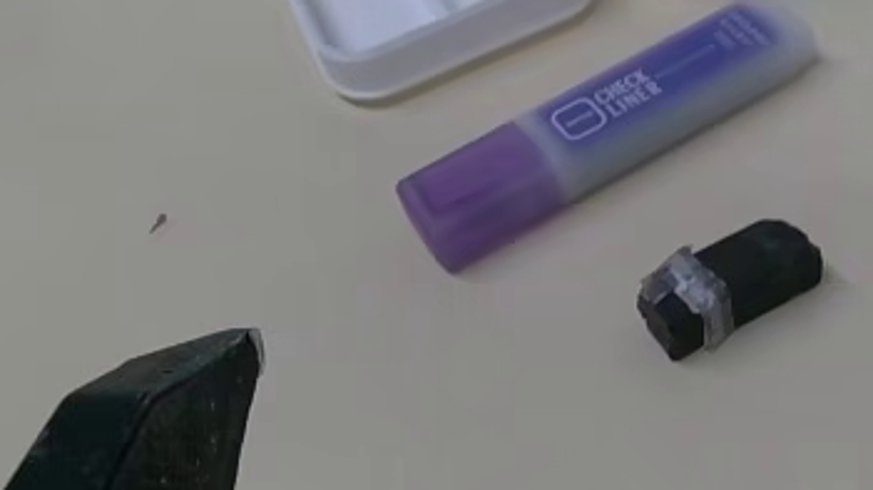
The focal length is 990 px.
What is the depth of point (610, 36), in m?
0.278
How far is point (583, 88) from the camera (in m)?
0.251
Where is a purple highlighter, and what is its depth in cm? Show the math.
Location: (506, 182)
Opposite edges: (418, 233), (800, 21)
Apparent size = sqrt((800 - 418)^2 + (233 - 21)^2) = 437 px
Real size: about 11.3 cm
Depth = focal length * real size / apparent size = 990 * 11.3 / 437 = 25.6 cm
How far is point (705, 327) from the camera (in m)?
0.210
